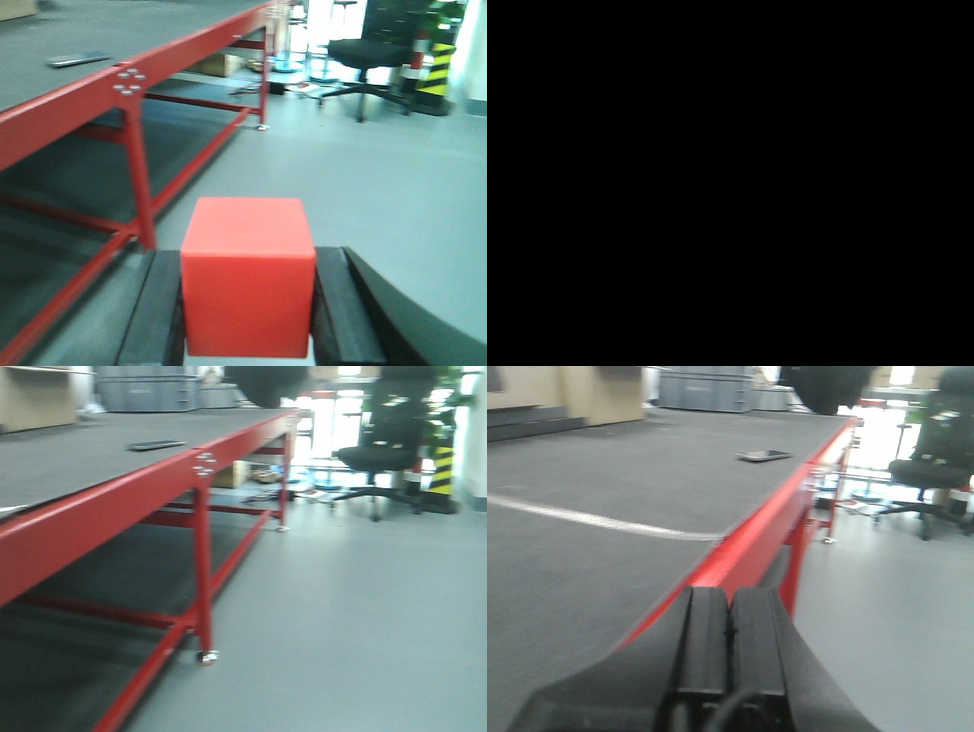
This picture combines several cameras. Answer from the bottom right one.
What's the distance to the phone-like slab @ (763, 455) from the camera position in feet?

3.4

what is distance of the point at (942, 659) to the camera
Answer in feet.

4.6

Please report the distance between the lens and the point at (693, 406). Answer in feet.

7.9

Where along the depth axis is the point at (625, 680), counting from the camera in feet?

0.2

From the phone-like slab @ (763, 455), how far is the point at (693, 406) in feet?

5.0

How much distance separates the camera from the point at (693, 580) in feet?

1.3

